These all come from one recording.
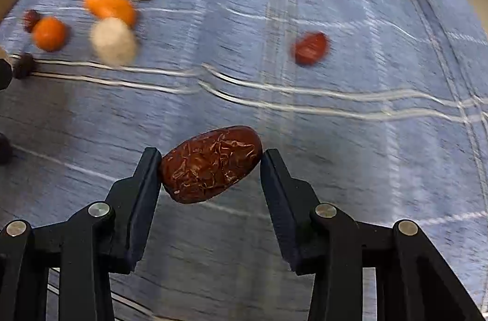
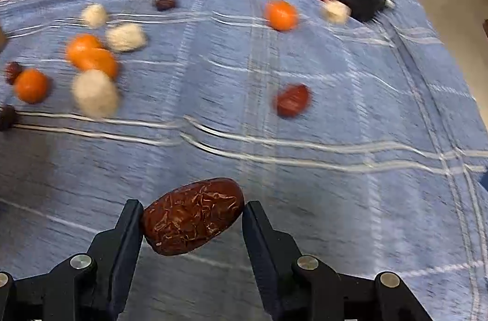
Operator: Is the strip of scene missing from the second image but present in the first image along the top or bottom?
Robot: bottom
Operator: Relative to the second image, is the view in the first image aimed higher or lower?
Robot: lower
